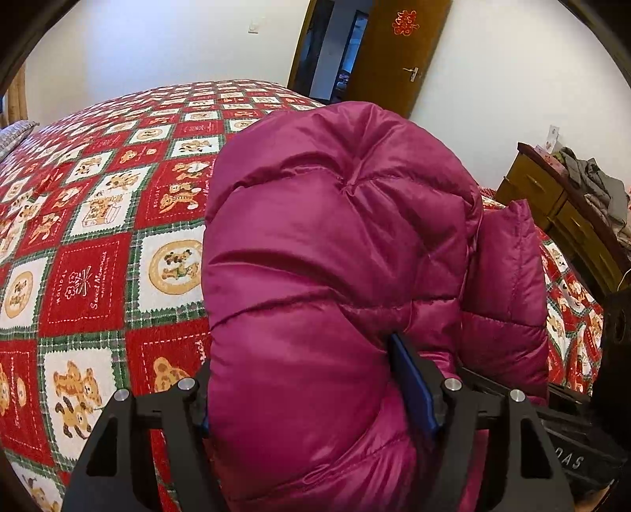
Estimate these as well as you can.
(1) For the point at column 275, row 366 and the point at column 484, row 178, whose distance to the camera is larger?
Solution: Farther: the point at column 484, row 178
(2) Between the point at column 275, row 366 and the point at column 134, row 381, what's the distance?
Solution: About 82 mm, straight-line.
(3) What is the depth value of the point at column 165, row 304?
Solution: Estimated at 121 mm.
